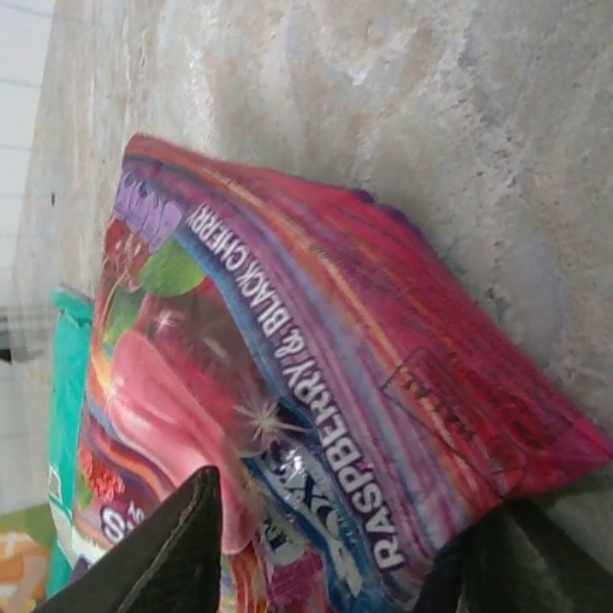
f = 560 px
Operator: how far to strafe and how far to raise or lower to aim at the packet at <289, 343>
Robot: Left 0.9 cm, then up 2.9 cm.
